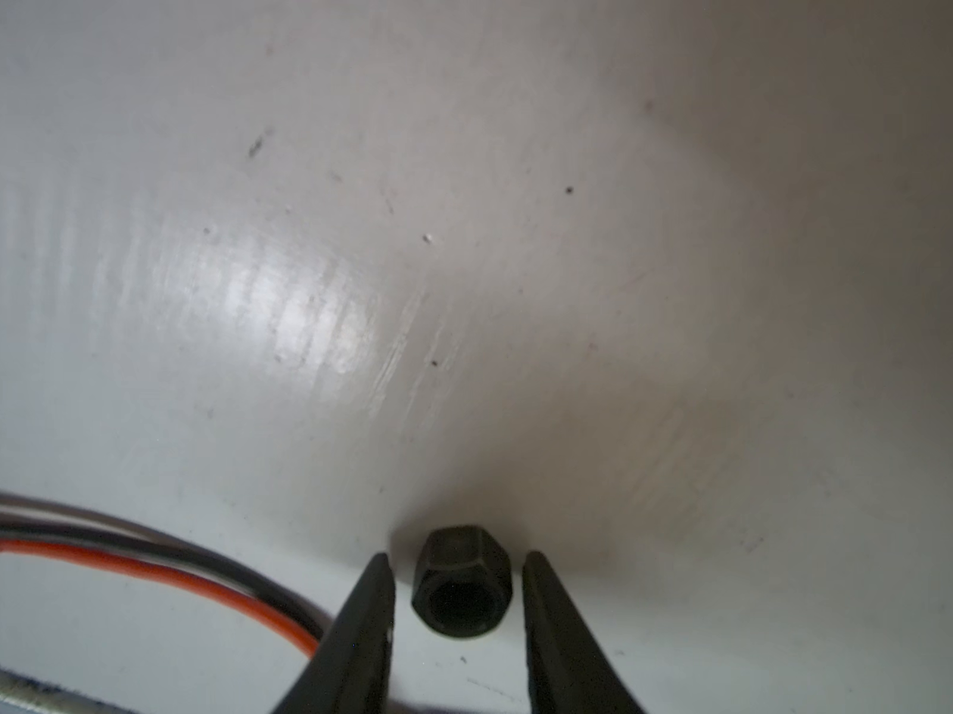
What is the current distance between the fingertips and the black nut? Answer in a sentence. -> It measures 10 mm.
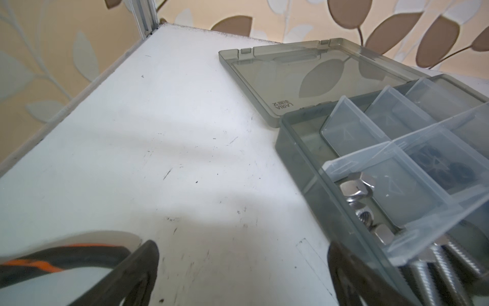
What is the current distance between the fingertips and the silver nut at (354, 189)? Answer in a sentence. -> It measures 109 mm.
